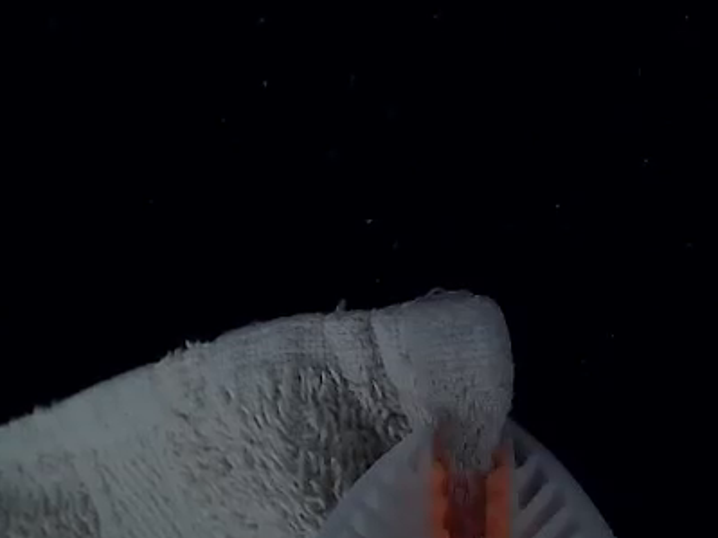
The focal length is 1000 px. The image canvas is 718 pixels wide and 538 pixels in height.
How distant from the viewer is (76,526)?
15.0cm

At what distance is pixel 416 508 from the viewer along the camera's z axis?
0.357ft

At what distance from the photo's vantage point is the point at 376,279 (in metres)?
0.115

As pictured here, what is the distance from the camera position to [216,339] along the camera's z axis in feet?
0.428

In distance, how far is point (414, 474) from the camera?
0.361 feet

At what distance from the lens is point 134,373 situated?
0.141m

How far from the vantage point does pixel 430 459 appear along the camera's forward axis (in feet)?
0.361

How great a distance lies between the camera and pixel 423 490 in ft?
0.359

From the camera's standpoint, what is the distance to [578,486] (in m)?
0.100
